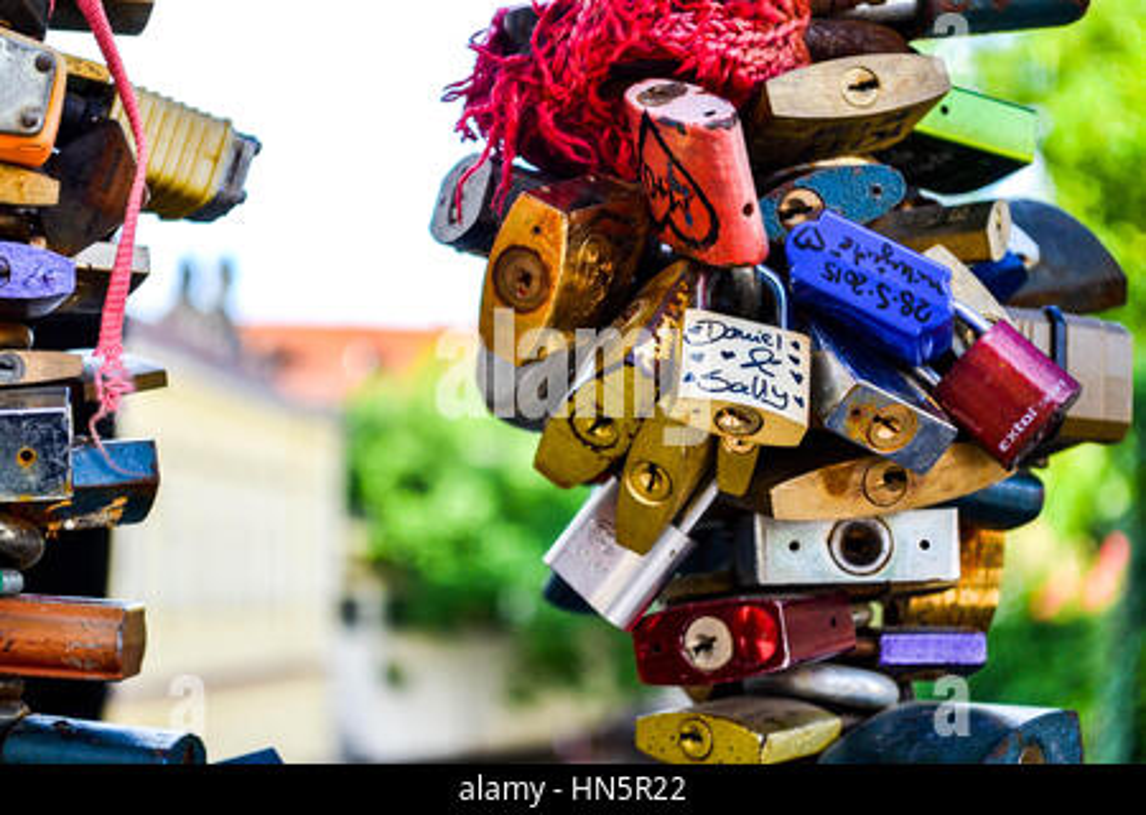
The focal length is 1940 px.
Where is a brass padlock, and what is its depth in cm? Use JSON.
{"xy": [869, 485], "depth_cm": 37.0}
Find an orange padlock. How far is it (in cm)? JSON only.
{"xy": [696, 174], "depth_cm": 34.9}
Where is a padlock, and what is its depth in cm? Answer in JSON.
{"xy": [961, 737], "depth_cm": 38.2}
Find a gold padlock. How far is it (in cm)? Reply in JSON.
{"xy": [617, 383], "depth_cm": 35.6}
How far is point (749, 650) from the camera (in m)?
0.375
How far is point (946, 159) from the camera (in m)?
0.421
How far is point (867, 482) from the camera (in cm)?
37.0
